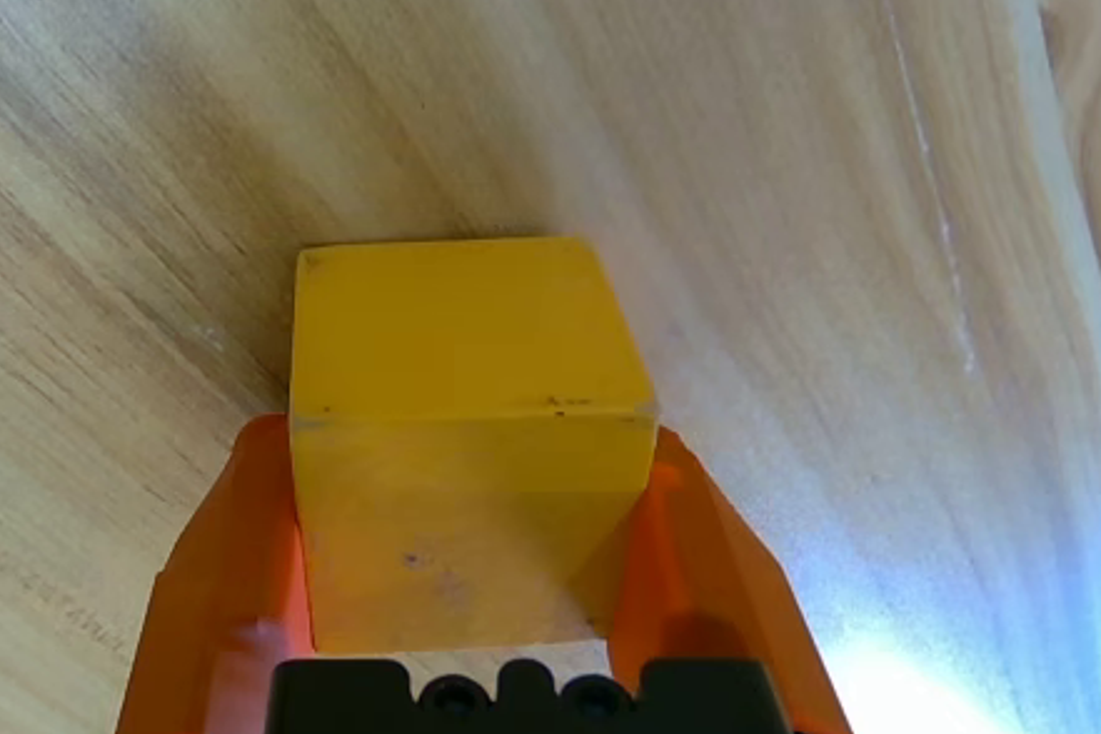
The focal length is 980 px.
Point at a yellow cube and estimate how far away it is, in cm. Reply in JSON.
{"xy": [475, 435], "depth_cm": 11.0}
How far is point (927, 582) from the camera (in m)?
0.198
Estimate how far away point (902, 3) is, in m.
0.124
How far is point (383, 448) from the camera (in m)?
0.111
